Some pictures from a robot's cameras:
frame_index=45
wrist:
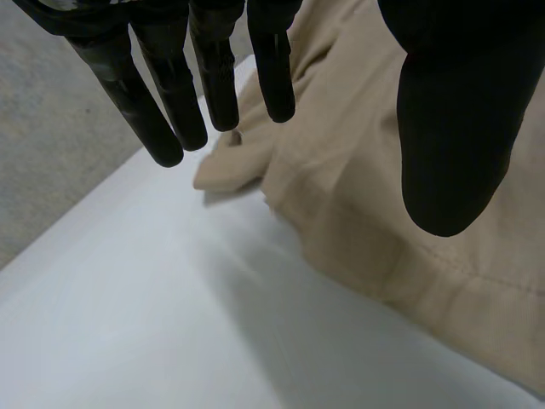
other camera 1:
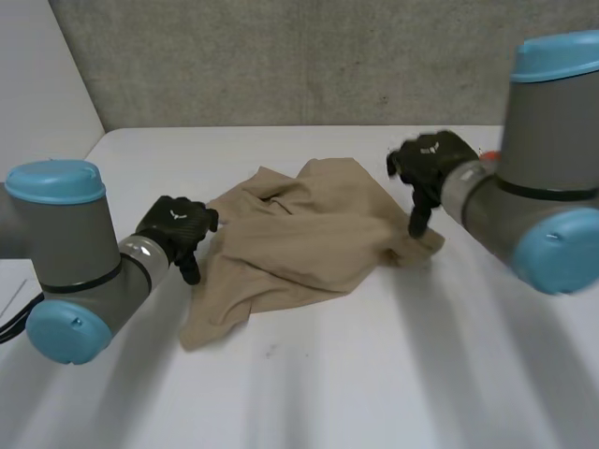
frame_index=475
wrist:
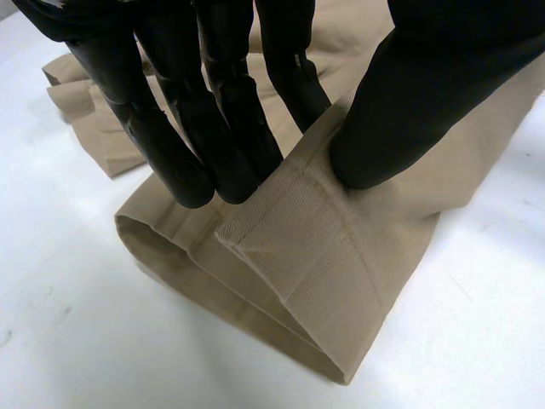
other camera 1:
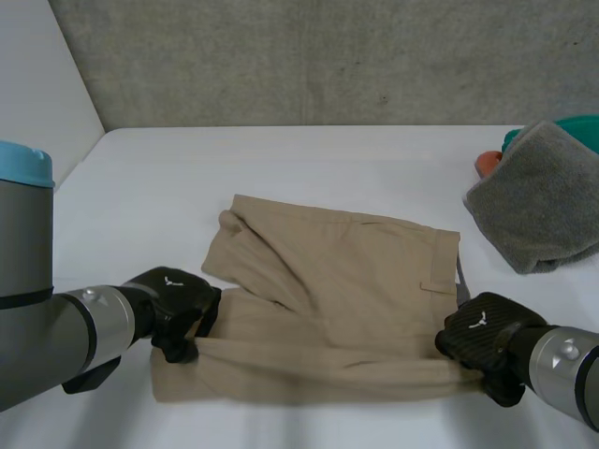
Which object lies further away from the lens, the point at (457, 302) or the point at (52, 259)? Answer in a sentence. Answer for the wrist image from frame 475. The point at (52, 259) is further away.
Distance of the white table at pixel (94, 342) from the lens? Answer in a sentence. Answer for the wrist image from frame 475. Its depth is about 0.200 meters.
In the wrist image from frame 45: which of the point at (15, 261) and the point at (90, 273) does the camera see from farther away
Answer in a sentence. That would be the point at (15, 261).
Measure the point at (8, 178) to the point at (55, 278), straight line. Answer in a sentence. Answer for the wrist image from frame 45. I get 0.232 meters.
